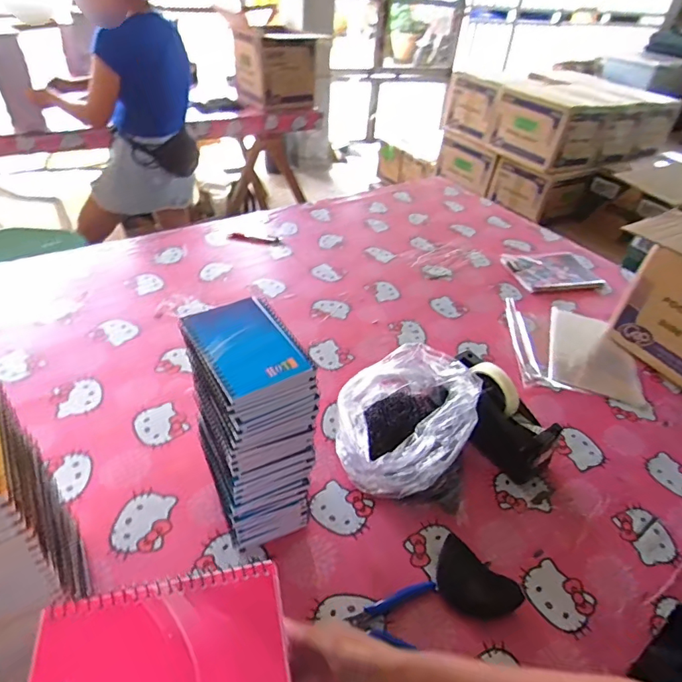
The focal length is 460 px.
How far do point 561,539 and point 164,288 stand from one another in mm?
858

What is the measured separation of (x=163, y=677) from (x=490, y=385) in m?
0.560

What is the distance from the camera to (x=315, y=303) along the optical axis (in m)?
1.001

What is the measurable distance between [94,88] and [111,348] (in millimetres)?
1076

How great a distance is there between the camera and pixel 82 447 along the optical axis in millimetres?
683

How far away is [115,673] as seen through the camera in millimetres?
250

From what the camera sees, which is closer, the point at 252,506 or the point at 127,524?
the point at 252,506

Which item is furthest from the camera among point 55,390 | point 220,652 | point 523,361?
point 523,361

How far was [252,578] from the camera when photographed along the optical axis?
0.959 feet

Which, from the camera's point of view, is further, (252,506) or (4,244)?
(4,244)

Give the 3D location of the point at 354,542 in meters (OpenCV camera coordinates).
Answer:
(0.019, 0.266, 0.606)

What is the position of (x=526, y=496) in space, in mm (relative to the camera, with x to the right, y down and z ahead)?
(275, 230, 676)

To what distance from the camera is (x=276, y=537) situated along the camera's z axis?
59.7 cm

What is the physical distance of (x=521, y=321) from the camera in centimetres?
98.5

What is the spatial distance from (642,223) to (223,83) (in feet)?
7.230

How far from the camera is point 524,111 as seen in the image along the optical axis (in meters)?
2.118

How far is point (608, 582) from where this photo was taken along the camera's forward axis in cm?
59.1

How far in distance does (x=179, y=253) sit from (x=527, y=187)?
189.5cm

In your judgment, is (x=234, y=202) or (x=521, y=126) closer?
(x=521, y=126)

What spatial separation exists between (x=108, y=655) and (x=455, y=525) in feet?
1.555

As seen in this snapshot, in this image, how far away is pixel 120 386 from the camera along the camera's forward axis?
0.775 m

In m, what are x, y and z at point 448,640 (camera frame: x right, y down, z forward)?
(0.124, 0.345, 0.527)

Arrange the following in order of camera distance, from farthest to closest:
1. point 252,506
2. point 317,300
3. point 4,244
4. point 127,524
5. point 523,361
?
1. point 4,244
2. point 317,300
3. point 523,361
4. point 127,524
5. point 252,506
